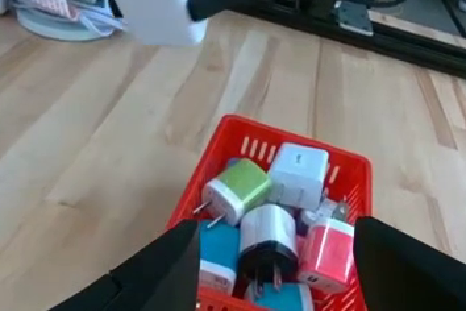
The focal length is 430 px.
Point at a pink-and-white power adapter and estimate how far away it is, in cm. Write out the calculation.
Location: (325, 256)
Endpoints: (325, 218), (325, 291)
Size in the image = 291 - 218 = 73 px
Real size ≈ 4.1 cm
Distance from the camera = focal length · real size / size in the image = 430 · 4.1 / 73 = 24.2 cm
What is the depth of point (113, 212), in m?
0.301
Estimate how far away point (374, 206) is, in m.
0.370
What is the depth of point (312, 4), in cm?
61.3
